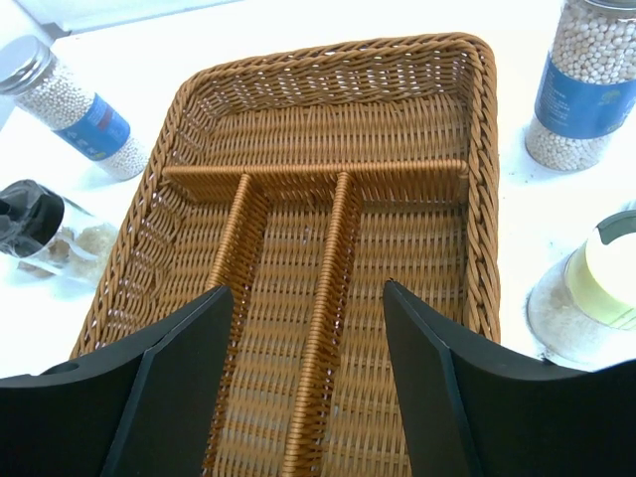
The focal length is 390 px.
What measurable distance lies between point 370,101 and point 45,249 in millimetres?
314

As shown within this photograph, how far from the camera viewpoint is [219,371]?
129 millimetres

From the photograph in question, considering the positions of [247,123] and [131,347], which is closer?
[131,347]

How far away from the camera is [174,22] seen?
1.851 ft

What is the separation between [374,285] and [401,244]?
3.9cm

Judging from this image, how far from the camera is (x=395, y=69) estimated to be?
0.339 metres

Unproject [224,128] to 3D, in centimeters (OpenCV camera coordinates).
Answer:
(-10.2, -12.1, 41.7)

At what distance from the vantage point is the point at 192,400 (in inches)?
4.05

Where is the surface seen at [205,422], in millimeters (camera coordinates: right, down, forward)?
(-34, 53, 114)

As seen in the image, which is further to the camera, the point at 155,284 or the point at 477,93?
the point at 155,284

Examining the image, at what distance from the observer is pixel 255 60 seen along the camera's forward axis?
1.212 ft

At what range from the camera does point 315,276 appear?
318 mm

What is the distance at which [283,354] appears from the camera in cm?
30.0

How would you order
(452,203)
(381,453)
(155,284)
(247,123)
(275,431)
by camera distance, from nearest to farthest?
(381,453) < (275,431) < (452,203) < (155,284) < (247,123)

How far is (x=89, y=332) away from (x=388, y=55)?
0.330m

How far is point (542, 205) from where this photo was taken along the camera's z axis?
0.965ft

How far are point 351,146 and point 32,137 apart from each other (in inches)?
19.12
